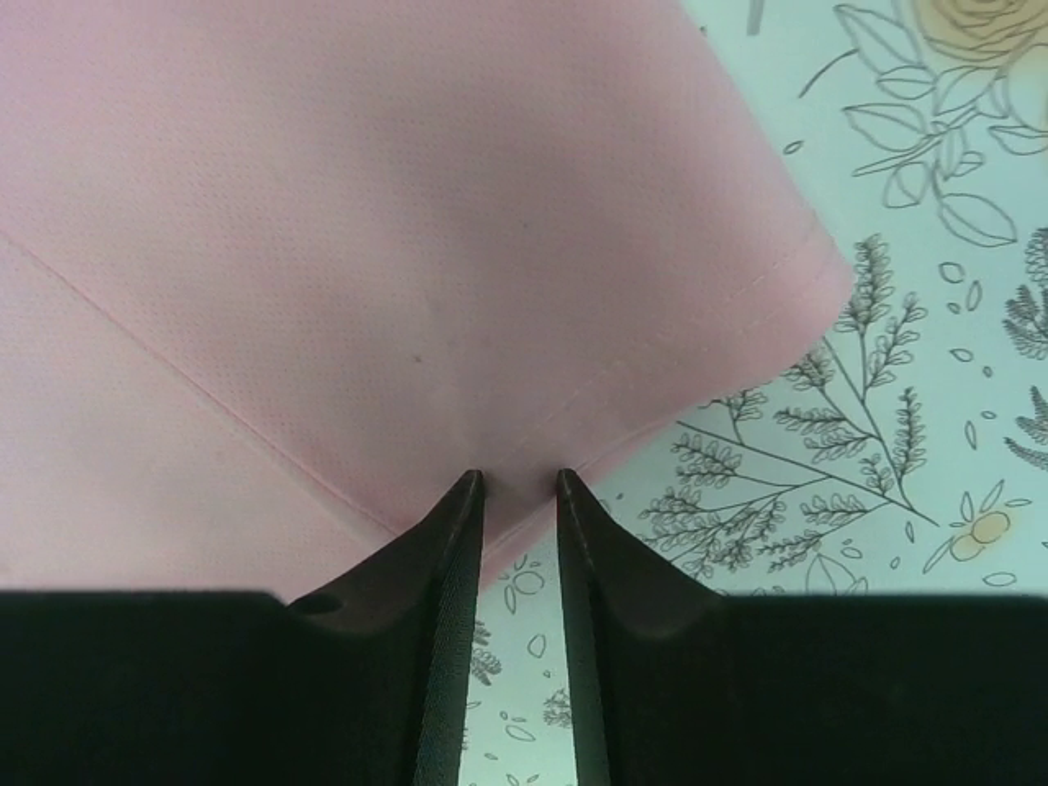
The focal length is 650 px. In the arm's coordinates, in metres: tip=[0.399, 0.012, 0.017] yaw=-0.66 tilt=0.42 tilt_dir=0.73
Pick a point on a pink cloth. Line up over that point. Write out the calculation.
Pink cloth: at (339, 254)
Where the gripper would land: (517, 472)
Gap right in the picture ≈ -0.034 m
Gap up in the picture ≈ 0.054 m
Picture right, in the arm's axes = (cos(yaw), sin(yaw)) = (cos(-0.66), sin(-0.66)) = (0.790, -0.613)
Picture up, in the arm's axes = (-sin(yaw), cos(yaw)) = (0.613, 0.790)
Move = gap right × picture right + gap up × picture up = -0.034 × (0.790, -0.613) + 0.054 × (0.613, 0.790) = (0.006, 0.064) m
New position = tip + move = (0.399, 0.012) + (0.006, 0.064) = (0.405, 0.076) m
Distance to move = √(0.006² + 0.064²) = 0.064 m
Lined up to begin with (within 0.02 m)? 0.064 ≥ 0.02, so no
